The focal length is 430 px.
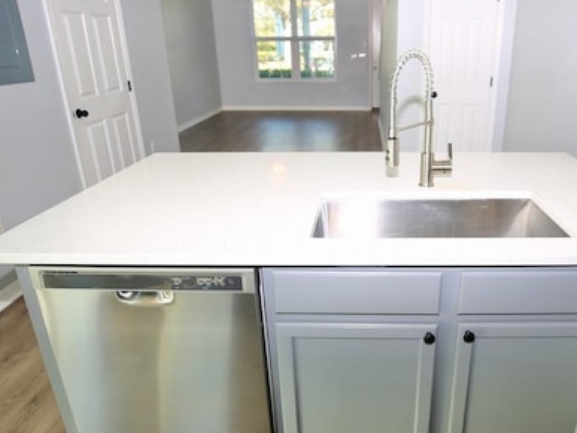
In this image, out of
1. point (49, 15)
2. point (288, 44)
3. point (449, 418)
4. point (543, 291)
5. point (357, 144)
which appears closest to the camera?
point (543, 291)

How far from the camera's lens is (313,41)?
28.3 feet

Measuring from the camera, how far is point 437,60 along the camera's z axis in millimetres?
3767

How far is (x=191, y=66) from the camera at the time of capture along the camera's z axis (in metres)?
7.72

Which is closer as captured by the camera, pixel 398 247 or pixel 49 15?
pixel 398 247

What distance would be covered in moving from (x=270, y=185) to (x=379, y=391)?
2.61 ft

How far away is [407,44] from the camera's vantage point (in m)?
3.77

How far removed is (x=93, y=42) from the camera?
11.4ft

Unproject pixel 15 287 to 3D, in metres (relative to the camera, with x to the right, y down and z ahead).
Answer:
(-1.56, 0.41, 2.87)

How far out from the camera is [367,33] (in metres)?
8.28

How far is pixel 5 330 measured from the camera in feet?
8.43

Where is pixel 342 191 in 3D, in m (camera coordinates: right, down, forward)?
(0.20, -0.09, 1.52)

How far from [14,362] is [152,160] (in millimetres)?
1177

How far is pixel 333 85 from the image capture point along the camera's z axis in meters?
8.82

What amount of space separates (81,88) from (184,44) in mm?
4496

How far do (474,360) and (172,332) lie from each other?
2.75ft

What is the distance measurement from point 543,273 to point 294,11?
8572 millimetres

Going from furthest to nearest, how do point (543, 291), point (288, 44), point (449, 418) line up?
point (288, 44) > point (449, 418) > point (543, 291)

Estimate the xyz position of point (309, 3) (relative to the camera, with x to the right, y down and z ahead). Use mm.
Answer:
(444, -4198, 8386)

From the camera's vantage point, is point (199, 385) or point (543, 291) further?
point (199, 385)

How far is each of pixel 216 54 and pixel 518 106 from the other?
269 inches

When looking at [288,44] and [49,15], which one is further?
[288,44]

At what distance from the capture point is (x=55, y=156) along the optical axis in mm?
3155
